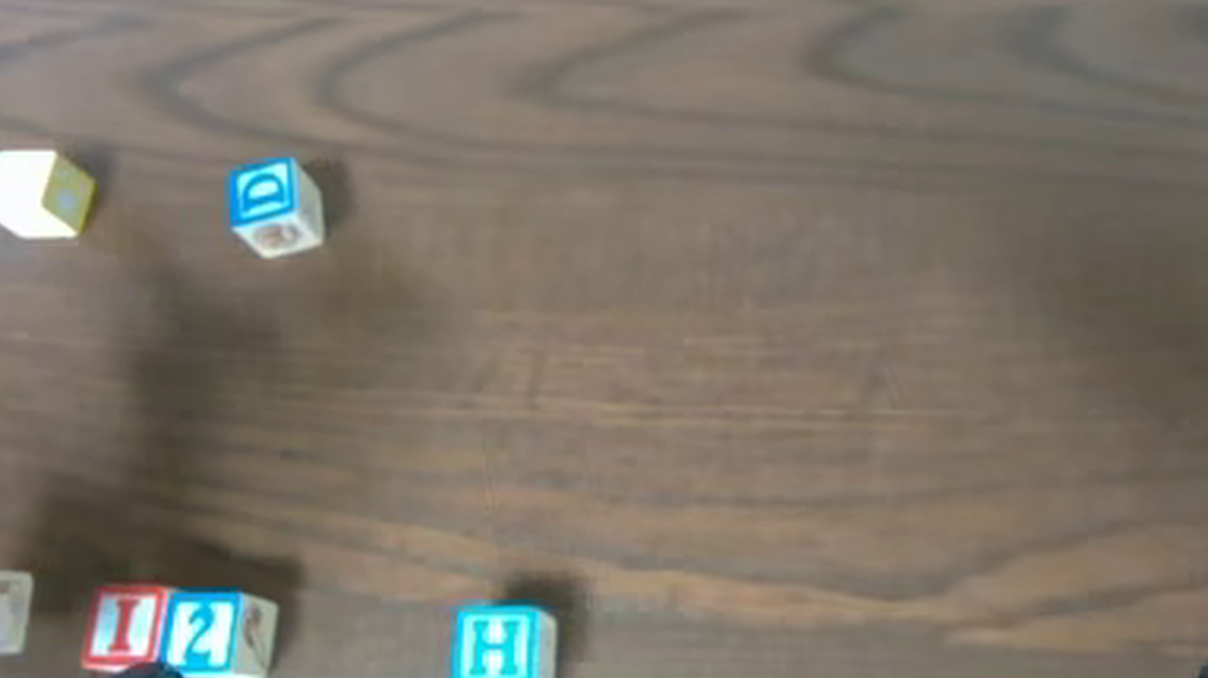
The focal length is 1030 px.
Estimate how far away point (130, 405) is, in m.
0.448
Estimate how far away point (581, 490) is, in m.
0.412
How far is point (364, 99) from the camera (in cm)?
49.3
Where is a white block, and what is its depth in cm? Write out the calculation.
Location: (36, 197)
Endpoints: (36, 152), (36, 238)
Span in pixels = 238 - 152 = 86 px
True span ≈ 3.9 cm
Distance from the camera = focal length · true span / span in pixels = 1030 · 3.9 / 86 = 46.7 cm
